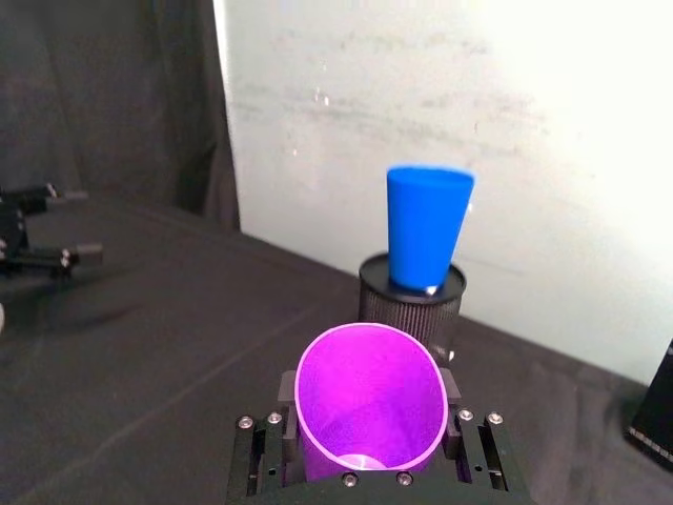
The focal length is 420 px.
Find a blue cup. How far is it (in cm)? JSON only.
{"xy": [428, 197], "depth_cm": 27.5}
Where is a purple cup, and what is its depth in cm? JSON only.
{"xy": [370, 394], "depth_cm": 17.1}
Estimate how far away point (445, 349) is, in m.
0.33
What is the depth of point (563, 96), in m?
0.56
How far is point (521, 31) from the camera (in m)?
0.57
